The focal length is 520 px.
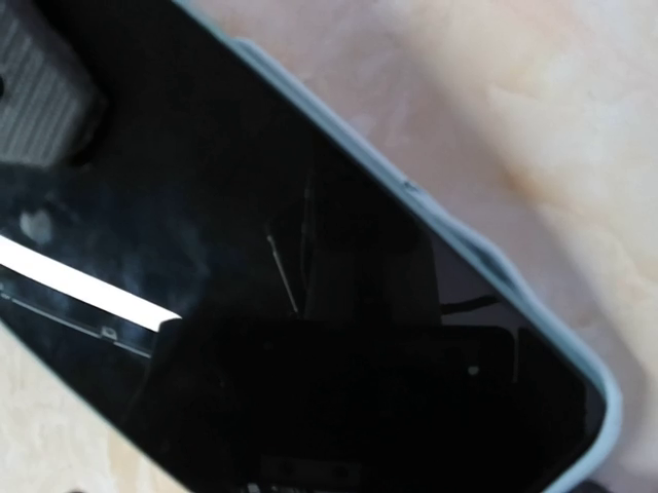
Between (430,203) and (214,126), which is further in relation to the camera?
(430,203)

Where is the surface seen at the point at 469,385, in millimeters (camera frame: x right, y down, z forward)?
(25, 24, 87)

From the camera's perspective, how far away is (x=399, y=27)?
0.444 feet

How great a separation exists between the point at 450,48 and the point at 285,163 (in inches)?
2.70

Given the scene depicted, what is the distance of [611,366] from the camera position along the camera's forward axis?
97mm

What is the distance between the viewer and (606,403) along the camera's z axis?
0.088 metres

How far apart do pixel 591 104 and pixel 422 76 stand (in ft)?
0.140

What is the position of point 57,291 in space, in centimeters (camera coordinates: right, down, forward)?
(-4.9, 0.8, 9.0)

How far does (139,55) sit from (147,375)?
2.20 inches

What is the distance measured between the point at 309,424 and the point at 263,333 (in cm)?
1.8

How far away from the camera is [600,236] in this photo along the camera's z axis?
102 mm

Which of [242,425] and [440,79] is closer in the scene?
[242,425]

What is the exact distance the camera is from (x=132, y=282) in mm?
88

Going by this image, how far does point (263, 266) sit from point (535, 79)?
0.257 ft

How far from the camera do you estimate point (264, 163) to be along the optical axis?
8.4cm

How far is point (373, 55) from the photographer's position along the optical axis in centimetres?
13.7

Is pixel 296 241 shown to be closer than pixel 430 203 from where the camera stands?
Yes

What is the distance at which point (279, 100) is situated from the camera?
83mm

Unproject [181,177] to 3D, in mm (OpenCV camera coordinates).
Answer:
(-24, -12, 85)

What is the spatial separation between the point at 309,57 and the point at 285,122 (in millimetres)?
74

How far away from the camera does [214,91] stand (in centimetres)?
8.3
